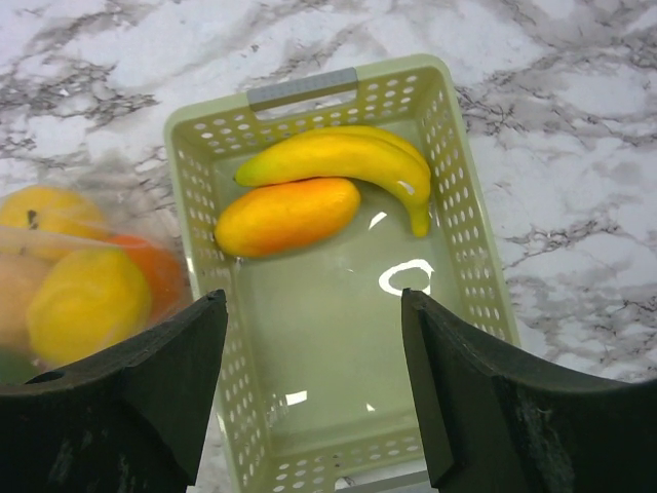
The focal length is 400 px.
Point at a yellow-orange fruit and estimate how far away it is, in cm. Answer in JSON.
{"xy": [285, 216], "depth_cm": 30.3}
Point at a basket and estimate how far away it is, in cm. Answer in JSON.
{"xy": [313, 400], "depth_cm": 34.6}
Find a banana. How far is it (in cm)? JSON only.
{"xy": [304, 156], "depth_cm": 29.9}
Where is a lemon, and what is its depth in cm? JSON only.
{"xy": [89, 305], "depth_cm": 22.9}
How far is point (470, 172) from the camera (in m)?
0.277
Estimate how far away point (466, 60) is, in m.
0.371
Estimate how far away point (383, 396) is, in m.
0.345
